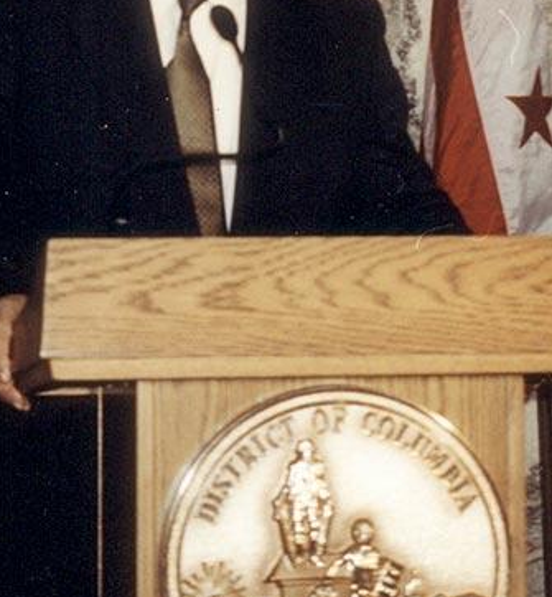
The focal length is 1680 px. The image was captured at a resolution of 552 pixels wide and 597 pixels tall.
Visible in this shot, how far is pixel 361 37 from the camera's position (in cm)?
287

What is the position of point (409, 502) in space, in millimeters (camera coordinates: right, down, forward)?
(141, 215, 1789)

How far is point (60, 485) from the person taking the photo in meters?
2.37

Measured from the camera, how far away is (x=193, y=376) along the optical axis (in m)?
1.74

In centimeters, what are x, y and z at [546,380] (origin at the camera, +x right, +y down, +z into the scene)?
(34, 10, 211)

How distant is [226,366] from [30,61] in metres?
1.04

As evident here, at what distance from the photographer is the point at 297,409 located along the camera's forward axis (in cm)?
177

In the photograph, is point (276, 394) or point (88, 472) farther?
point (88, 472)

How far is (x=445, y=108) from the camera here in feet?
13.7

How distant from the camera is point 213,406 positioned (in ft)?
5.76

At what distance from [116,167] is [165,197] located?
101 mm

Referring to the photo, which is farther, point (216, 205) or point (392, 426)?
point (216, 205)

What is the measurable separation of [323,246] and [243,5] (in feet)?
3.58

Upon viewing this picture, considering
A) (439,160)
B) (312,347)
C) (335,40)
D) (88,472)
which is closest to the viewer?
(312,347)

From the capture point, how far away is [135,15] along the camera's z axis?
8.72ft

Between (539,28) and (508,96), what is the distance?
0.20 m

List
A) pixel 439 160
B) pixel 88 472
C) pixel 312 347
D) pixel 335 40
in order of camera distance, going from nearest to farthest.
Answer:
pixel 312 347, pixel 88 472, pixel 335 40, pixel 439 160

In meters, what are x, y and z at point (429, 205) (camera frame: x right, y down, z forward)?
(0.25, -0.15, 2.76)

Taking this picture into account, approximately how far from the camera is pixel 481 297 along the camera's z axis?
1.80 metres

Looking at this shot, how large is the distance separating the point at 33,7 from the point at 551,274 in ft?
3.82

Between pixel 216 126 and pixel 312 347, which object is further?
pixel 216 126

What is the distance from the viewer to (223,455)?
175cm

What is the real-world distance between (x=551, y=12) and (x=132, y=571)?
3138 millimetres
